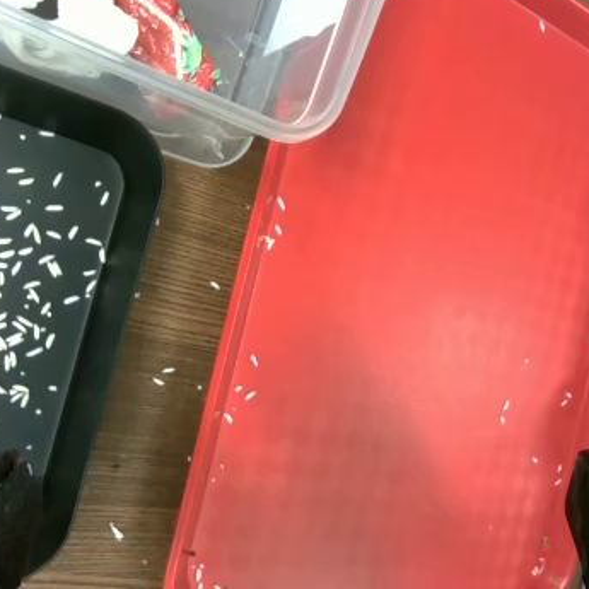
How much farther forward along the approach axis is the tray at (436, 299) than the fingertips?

Still 8.8 inches.

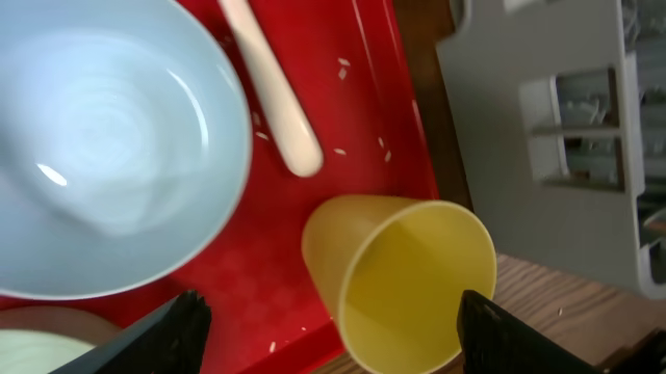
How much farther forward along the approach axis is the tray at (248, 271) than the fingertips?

Still 3.2 inches.

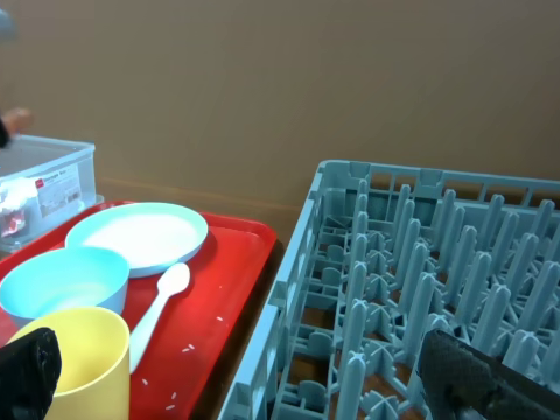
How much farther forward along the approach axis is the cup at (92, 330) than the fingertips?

Still 5.1 inches.

